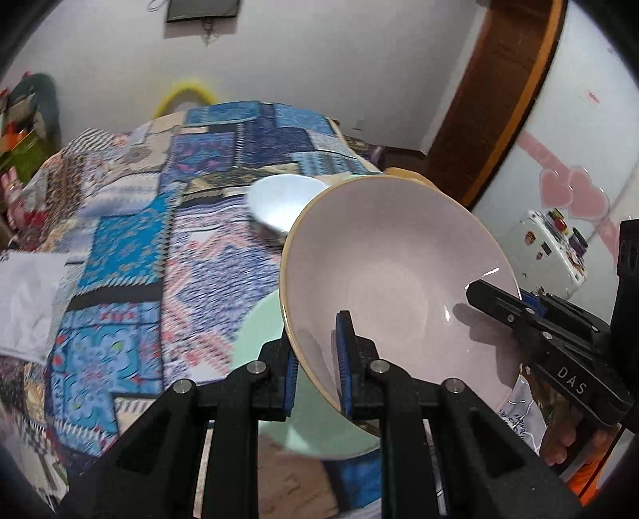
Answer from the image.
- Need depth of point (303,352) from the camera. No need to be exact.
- 8 cm.
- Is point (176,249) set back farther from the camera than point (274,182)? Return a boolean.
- False
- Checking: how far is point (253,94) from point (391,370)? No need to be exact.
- 158 cm.
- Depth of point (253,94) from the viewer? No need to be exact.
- 120 cm.
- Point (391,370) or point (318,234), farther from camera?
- Point (318,234).
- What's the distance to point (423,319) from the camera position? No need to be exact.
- 15 cm.
